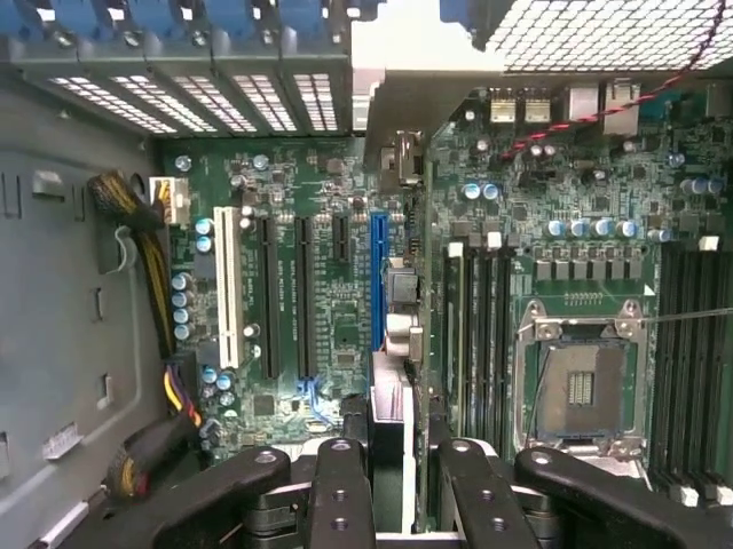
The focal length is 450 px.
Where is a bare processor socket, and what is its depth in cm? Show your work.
Position in the image: (578, 389)
Endpoints: (516, 374), (647, 378)
Span in the image = √((647 − 516)² + (378 − 374)²) = 131 px
Actual span ≈ 7.8 cm
Depth = focal length × actual span / span in the image = 450 × 7.8 / 131 = 26.8 cm
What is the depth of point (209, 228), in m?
0.238
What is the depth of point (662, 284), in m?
0.252
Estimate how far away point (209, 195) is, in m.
0.244
